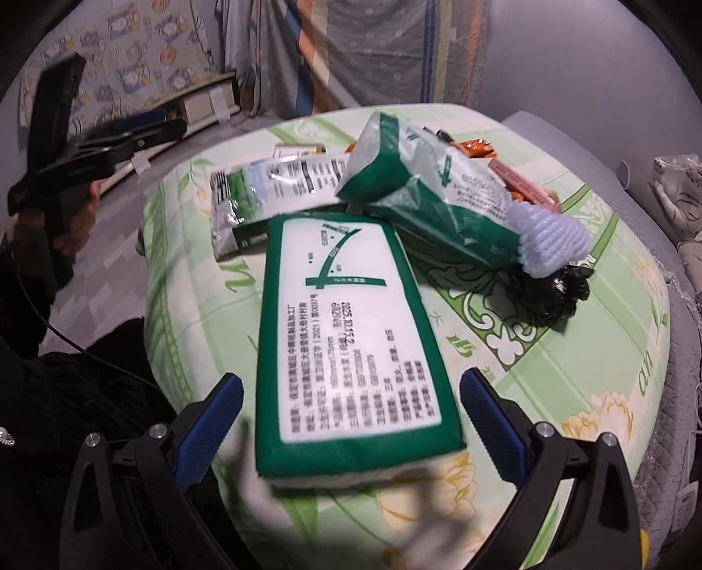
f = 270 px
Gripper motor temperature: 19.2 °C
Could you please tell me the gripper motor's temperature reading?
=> The gripper motor's temperature reading is 19.2 °C.
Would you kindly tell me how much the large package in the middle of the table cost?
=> Sorry, the photo can't show that.
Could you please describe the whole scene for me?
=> Several packages and small items sit on a table with a patterned cloth in an indoor room. Gripper jaws reach in from the bottom, and a hand on the left holds a black device. Behind the table are hanging fabrics, a low piece of furniture and a grey padded seat or bed.
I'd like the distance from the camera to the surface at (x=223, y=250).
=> 7.8 inches
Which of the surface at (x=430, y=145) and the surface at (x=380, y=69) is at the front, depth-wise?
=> the surface at (x=430, y=145)
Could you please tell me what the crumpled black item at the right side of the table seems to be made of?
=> It seems to be made of thin plastic.
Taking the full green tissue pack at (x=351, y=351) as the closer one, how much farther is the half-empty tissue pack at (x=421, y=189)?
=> 2.4 inches
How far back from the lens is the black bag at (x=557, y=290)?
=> 6.8 inches
